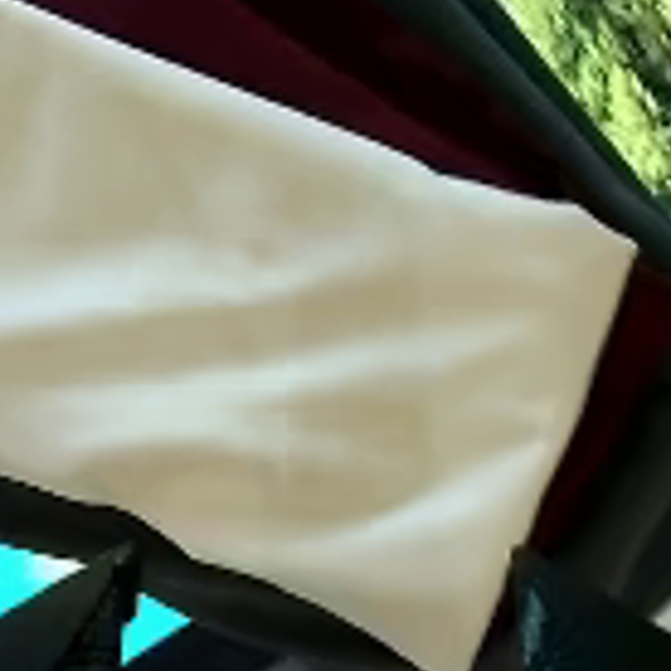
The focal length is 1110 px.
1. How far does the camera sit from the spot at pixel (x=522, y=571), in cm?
16
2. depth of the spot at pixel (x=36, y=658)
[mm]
121
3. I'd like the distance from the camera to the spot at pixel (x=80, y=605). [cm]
14
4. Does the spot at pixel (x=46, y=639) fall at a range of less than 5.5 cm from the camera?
No.
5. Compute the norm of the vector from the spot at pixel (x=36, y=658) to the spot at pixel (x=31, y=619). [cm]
1
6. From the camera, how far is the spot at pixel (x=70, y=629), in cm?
13
